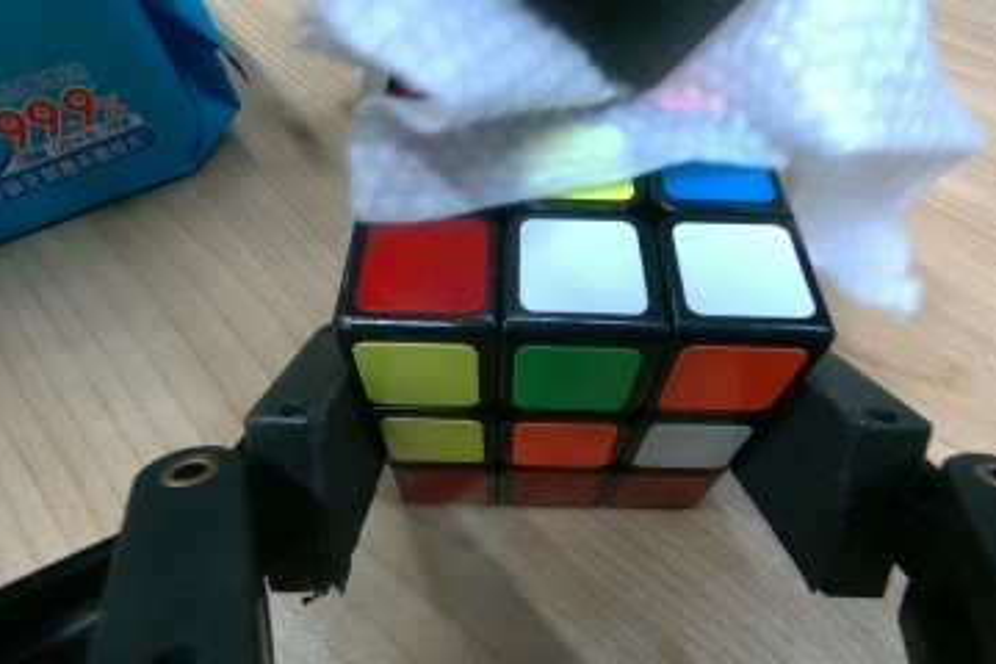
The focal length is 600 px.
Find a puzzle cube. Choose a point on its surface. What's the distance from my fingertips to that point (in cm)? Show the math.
Where the fingertips would meet: pixel (541, 377), depth: about 11.2 cm
Puzzle cube: pixel (576, 355), depth: about 6.6 cm
Forward = object depth - fingertip depth = 6.6 - 11.2 = -4.6 cm
Right of the fingertips: about 0.0 cm
Down from the fingertips: about -0.6 cm
Total distance = sqrt(forward^2 + right^2 + down^2) = sqrt((-4.6)^2 + 0.0^2 + (-0.6)^2) = 4.6 cm
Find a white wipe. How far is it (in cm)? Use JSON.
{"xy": [792, 125], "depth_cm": 7.9}
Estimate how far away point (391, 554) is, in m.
0.11
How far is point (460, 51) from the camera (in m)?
0.07
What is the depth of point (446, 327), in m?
0.06
